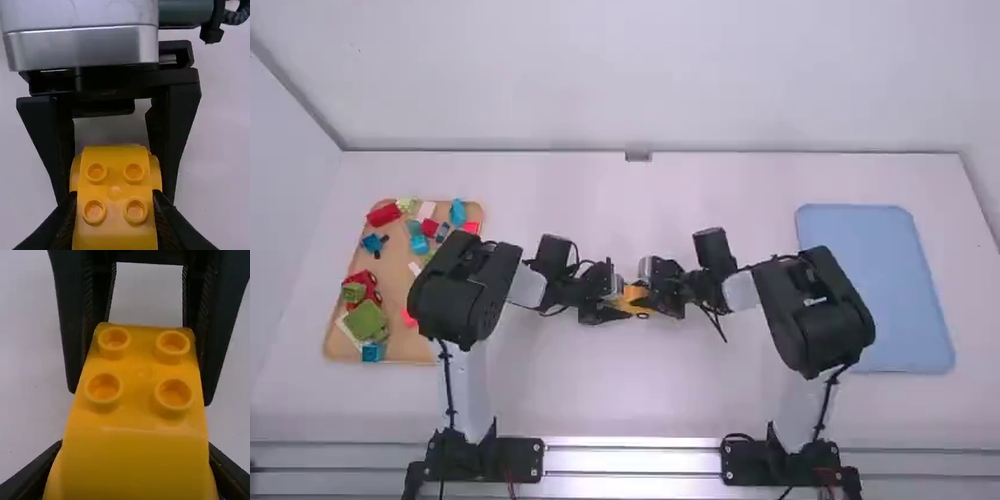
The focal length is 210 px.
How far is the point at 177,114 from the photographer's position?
112 millimetres

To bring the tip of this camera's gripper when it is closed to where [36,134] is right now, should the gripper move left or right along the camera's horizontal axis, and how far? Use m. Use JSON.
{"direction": "left", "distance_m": 0.043}

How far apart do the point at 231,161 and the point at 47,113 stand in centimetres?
14.3

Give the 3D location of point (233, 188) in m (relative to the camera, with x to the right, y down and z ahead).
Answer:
(0.079, 0.047, 0.151)

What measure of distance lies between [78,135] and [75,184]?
7.9 cm

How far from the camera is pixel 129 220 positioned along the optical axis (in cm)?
8.3

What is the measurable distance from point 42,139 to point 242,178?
0.475 ft

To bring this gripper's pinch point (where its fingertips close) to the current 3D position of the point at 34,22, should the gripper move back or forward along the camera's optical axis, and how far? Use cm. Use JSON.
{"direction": "back", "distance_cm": 4.2}

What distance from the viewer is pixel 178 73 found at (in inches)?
4.24

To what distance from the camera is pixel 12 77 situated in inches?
8.62

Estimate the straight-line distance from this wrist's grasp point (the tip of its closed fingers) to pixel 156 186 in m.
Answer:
0.025

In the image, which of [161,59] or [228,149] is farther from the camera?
[228,149]

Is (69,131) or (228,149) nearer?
(69,131)

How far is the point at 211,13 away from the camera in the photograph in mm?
83

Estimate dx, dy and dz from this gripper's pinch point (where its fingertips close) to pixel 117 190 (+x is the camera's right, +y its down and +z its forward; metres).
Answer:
(0.000, -0.006, -0.002)

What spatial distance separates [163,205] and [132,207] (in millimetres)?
17

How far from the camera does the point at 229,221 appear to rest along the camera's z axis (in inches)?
5.41

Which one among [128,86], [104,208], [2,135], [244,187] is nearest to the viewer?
[104,208]

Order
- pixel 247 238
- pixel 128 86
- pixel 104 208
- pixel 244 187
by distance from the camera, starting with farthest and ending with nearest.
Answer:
pixel 244 187
pixel 247 238
pixel 128 86
pixel 104 208

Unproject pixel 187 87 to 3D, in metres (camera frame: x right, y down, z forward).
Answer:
(0.033, -0.019, 0.108)

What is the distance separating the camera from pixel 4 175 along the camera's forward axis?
0.152m

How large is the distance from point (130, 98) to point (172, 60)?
3.4 cm

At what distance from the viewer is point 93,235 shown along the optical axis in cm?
8.2

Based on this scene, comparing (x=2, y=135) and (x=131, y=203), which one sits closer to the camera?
(x=131, y=203)

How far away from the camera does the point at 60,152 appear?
4.37 inches

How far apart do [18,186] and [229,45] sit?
0.282 metres

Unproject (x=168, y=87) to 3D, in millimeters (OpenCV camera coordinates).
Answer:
(23, -19, 108)
